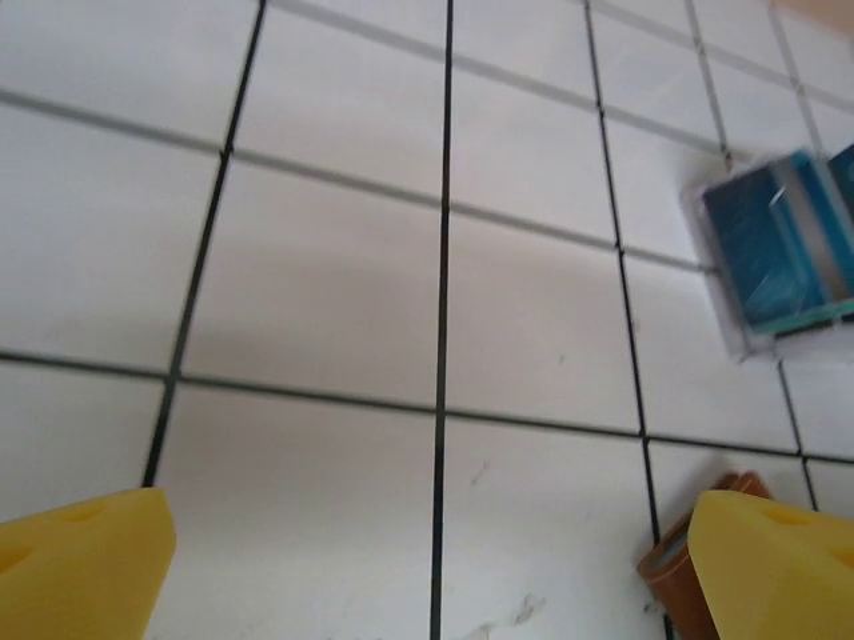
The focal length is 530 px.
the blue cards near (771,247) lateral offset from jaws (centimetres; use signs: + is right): 18.0
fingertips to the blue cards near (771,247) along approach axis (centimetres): 19.7
